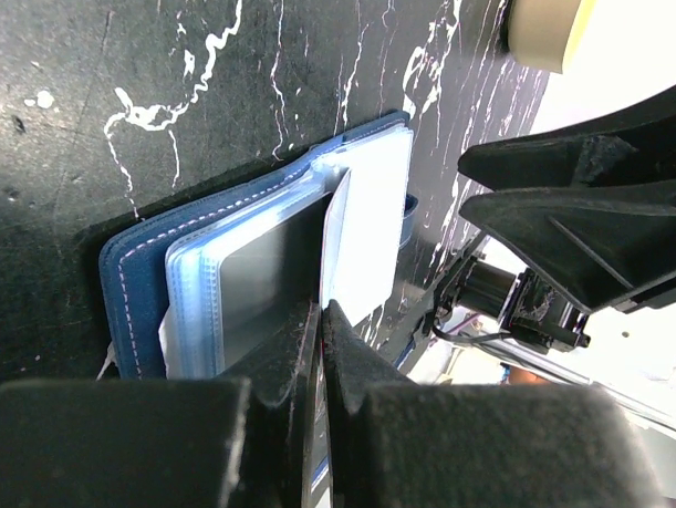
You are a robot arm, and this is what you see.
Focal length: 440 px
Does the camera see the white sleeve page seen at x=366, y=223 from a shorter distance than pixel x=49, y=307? No.
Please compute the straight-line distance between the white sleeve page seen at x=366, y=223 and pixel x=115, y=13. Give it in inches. 5.0
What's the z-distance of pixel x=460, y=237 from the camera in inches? 18.7
